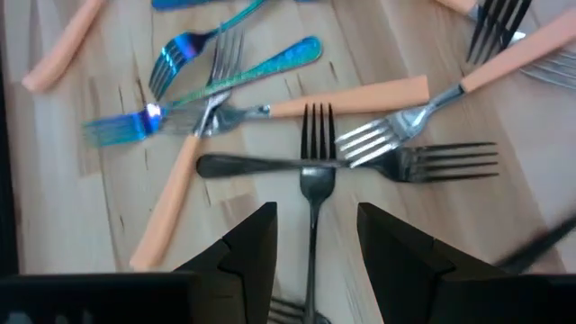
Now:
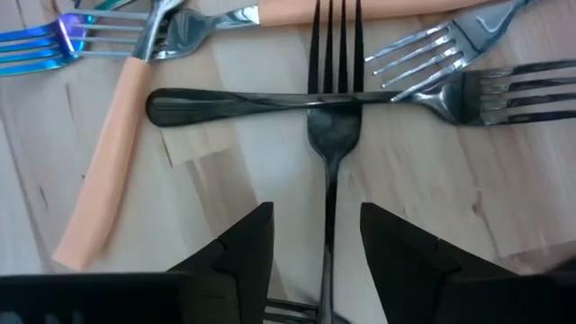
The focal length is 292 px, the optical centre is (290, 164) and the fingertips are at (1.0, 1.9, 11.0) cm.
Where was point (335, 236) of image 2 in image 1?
[316, 254]
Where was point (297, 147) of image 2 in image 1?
[292, 194]
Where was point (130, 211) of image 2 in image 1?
[180, 234]
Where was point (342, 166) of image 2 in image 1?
[322, 207]
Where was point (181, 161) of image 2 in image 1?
[216, 202]
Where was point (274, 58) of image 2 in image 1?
[280, 137]
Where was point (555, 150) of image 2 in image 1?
[461, 201]
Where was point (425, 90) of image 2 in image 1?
[376, 159]
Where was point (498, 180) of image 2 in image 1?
[425, 219]
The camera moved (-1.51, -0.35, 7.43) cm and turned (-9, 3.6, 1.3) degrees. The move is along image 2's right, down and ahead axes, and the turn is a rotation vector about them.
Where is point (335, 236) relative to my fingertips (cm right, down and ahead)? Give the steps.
Same point in image 1: (316, 254)
Lens distortion: small
With the camera's turn undone = (316, 254) rotated by (9, -3.6, -1.3) degrees = (298, 205)
Parallax in x = 298 - 335 = -37 px
Pixels from centre = 298 - 290 = 8 px
Depth = (focal length * move right - pixels from centre * move ahead) / parallax = (292 * (-1.51) - 8 * 7.43) / (-37) = (-440.92 - 59.44) / (-37) = -500.36 / (-37) = 13.5 cm
Right of the camera = (x - centre x) * depth / focal length = (335 - 290) * 13.5 / 292 = 2.1 cm
Down from the camera = (y - centre y) * depth / focal length = (236 - 164) * 13.5 / 292 = 3.3 cm
Offset = (right, down, depth) - fingertips = (2.1, 3.3, 13.5) - (1.0, 1.9, 11.0) = (1.1, 1.4, 2.5) cm
If I closed now, would that point be between the fingertips? no
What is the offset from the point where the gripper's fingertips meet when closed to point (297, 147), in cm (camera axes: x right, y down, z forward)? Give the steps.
Same point in image 1: (292, 194)
Lens distortion: small
With the camera's turn undone = (292, 194) rotated by (9, -3.6, -1.3) degrees = (274, 148)
Parallax in x = 274 - 297 = -23 px
Pixels from centre = 274 - 290 = -16 px
Depth = (focal length * move right - pixels from centre * move ahead) / parallax = (292 * (-1.51) - (-16) * 7.43) / (-23) = (-440.92 - (-118.88)) / (-23) = -322.04 / (-23) = 14.0 cm
Right of the camera = (x - centre x) * depth / focal length = (297 - 290) * 14.0 / 292 = 0.3 cm
Down from the camera = (y - centre y) * depth / focal length = (147 - 164) * 14.0 / 292 = -0.8 cm
Offset = (right, down, depth) - fingertips = (0.3, -0.8, 14.0) - (1.0, 1.9, 11.0) = (-0.7, -2.7, 3.0) cm
If I closed now, would that point be between the fingertips? no
